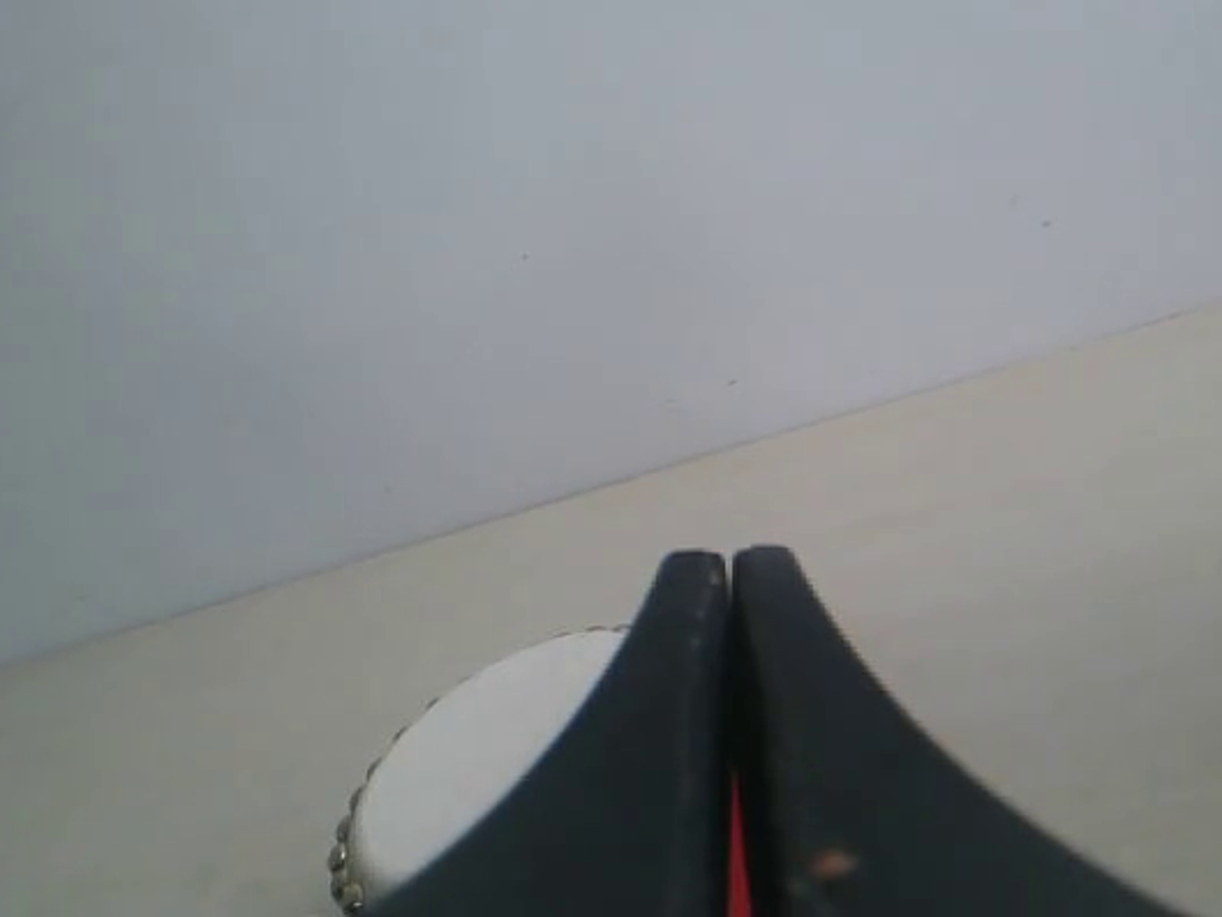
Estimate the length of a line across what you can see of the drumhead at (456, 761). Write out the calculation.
Actual span: about 9.2 cm
Opposite edges: (356, 854), (600, 630)
Span in pixels = sqrt((600 - 356)^2 + (854 - 630)^2) = 331 px
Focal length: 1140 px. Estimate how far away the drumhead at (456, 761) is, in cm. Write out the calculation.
Depth = focal length * actual span / span in pixels = 1140 * 9.2 / 331 = 31.7 cm
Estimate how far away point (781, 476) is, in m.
0.66
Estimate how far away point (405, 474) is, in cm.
70.4
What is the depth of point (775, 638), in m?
0.10
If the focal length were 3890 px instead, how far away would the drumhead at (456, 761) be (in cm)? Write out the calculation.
Depth = focal length * actual span / span in pixels = 3890 * 9.2 / 331 = 108.1 cm
